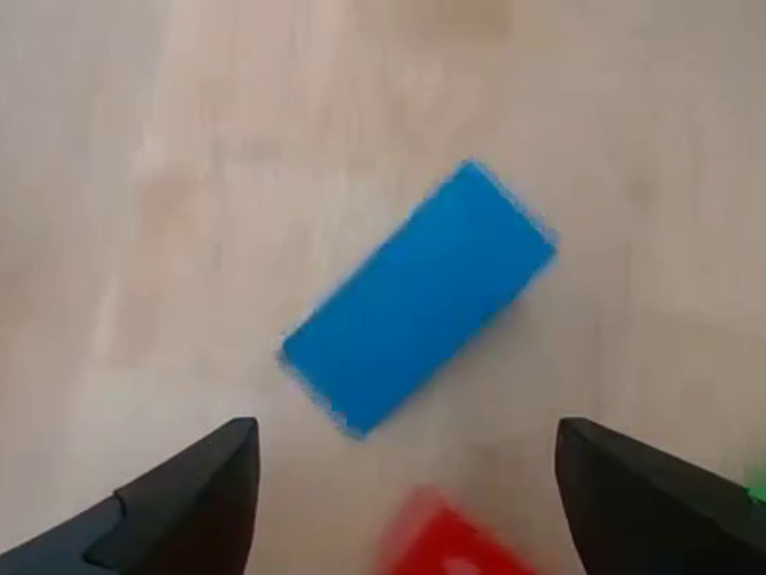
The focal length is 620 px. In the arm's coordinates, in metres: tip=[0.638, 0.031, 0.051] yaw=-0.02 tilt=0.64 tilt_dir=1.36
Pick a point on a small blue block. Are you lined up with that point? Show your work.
Small blue block: pixel (458, 259)
Spot straight below the gripper: (371, 474)
Error right in the picture ≈ 0.015 m
Error up in the picture ≈ 0.045 m
Picture right, in the arm's axes = (cos(yaw), sin(yaw)) = (cos(-0.02), sin(-0.02)) = (1.000, -0.020)
Picture up, in the arm's axes = (-sin(yaw), cos(yaw)) = (0.020, 1.000)
Move = error right × picture right + error up × picture up = 0.015 × (1.000, -0.020) + 0.045 × (0.020, 1.000) = (0.016, 0.045) m
Goal = tip + move = (0.638, 0.031) + (0.016, 0.045) = (0.654, 0.076) m
Length of the move = √(0.016² + 0.045²) = 0.048 m
Lined up (within 0.02 m)? 0.048 ≥ 0.02, so no
